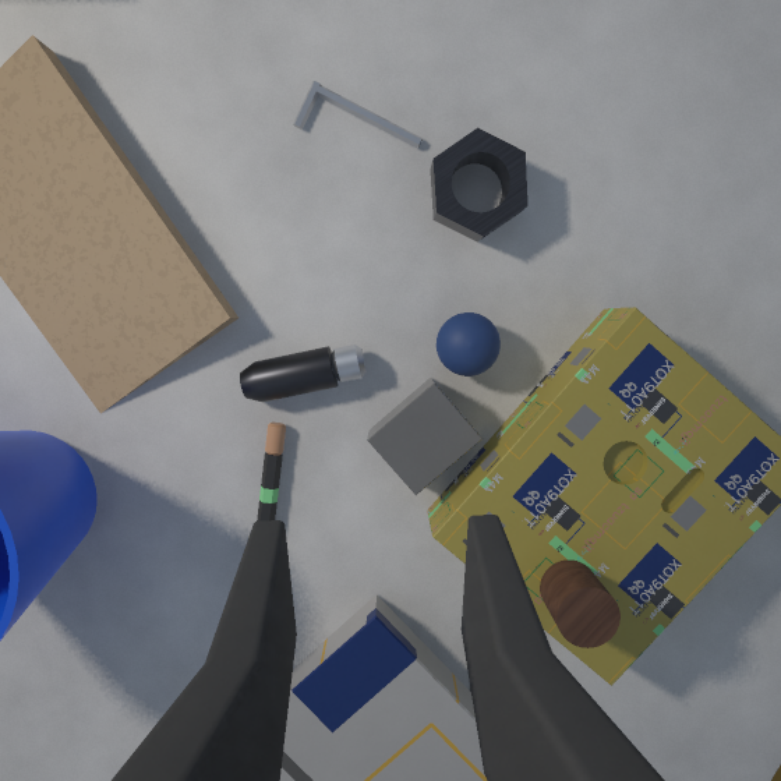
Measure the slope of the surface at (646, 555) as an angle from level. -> Approximately 0°.
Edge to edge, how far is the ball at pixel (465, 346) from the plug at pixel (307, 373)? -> Approximately 3.2 centimeters.
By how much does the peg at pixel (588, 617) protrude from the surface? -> Approximately 2.9 centimeters.
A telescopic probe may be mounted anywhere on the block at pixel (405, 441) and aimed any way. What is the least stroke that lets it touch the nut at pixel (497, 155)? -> Approximately 6.5 centimeters.
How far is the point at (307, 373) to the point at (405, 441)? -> Approximately 5.2 centimeters.
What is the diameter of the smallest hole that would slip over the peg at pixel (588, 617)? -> Approximately 2.4 centimeters.
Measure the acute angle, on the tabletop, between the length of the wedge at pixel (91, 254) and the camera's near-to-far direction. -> Approximately 33°.
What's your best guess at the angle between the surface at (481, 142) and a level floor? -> Approximately 0°.
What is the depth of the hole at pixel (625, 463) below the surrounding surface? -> Approximately 0.5 centimeters.
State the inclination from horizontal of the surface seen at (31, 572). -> Approximately 81°.
